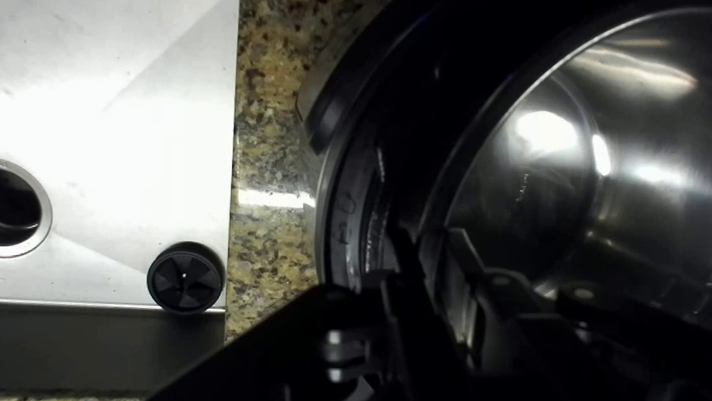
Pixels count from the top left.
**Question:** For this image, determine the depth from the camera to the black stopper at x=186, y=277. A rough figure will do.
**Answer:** 0.55 metres

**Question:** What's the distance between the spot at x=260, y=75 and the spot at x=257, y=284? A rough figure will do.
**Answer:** 0.17 metres

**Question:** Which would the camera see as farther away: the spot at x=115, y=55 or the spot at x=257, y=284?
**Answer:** The spot at x=115, y=55

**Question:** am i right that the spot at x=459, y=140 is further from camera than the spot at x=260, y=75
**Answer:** No

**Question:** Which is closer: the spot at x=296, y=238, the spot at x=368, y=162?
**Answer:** The spot at x=368, y=162

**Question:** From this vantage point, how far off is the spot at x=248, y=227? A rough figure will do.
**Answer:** 0.40 metres

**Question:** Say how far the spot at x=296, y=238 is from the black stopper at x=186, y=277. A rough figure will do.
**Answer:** 0.21 metres

